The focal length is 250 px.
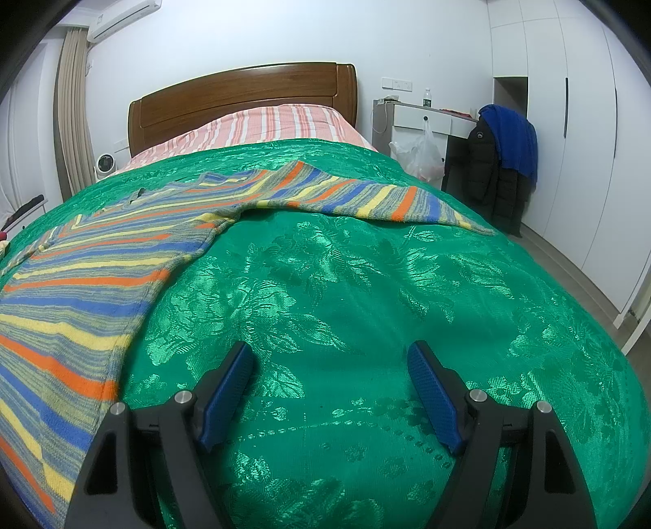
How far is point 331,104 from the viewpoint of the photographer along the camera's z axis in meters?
1.473

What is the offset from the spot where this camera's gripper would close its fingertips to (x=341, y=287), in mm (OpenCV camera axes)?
(7, -33, 5)

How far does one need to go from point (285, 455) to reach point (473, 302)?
0.118m

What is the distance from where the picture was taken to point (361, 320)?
0.384 ft

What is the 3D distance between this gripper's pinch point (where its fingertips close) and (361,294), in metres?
0.034

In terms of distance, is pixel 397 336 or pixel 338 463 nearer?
pixel 338 463

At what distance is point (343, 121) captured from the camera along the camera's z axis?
1300 millimetres

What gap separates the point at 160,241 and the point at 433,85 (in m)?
2.373

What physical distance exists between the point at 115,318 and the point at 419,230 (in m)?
0.230

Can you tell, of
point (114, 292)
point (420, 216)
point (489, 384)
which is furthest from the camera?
point (420, 216)

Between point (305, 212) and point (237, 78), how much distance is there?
1.871m

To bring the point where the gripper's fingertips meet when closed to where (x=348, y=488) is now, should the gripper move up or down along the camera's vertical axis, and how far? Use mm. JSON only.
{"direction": "down", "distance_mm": 29}

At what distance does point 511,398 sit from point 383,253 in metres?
0.118

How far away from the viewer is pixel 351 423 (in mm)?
79

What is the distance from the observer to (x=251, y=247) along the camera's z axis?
176 mm

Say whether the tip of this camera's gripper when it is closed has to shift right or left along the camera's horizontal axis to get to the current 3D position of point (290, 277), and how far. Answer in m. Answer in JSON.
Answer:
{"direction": "left", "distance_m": 0.023}

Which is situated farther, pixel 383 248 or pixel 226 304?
pixel 383 248

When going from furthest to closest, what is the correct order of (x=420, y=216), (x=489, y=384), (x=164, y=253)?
(x=420, y=216) > (x=164, y=253) > (x=489, y=384)

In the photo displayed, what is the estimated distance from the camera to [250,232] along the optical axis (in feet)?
0.642

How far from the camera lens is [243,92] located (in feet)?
4.398

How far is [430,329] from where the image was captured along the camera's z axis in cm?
11.2

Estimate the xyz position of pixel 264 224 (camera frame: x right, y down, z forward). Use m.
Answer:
(-0.054, -0.049, 0.207)

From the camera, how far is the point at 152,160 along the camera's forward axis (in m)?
1.160

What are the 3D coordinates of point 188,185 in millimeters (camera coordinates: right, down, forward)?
(-236, -161, 356)

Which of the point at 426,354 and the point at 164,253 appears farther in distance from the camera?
the point at 164,253

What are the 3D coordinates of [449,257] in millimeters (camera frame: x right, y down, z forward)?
(82, -16, 154)

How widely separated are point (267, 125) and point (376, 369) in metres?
1.517
